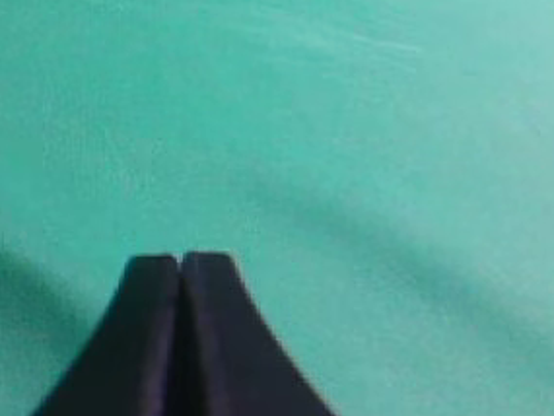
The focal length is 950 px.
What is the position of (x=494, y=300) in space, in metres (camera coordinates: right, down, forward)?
(0.066, 0.027, 0.310)

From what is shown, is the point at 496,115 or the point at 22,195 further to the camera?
the point at 496,115

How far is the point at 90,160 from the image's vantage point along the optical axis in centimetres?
31.1

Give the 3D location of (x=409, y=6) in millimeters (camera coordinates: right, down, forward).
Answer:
(57, -86, 412)

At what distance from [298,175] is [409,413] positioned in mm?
87

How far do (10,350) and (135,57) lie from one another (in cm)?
13.5

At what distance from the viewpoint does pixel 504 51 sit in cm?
40.5

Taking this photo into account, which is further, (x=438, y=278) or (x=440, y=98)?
(x=440, y=98)

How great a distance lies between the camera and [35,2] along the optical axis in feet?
1.18

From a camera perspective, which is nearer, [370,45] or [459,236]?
[459,236]

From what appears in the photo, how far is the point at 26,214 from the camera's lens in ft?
0.94

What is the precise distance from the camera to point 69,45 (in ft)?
1.14

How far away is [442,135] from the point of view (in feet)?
1.18

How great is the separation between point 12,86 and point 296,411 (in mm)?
263

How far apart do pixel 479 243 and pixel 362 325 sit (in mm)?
58

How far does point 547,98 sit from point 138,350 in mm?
325

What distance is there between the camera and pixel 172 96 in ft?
1.12

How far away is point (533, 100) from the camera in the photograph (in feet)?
1.27

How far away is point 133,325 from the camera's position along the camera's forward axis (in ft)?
0.32

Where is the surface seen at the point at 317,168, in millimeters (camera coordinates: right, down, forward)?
(14, -14, 331)

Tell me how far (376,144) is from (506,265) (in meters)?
0.06
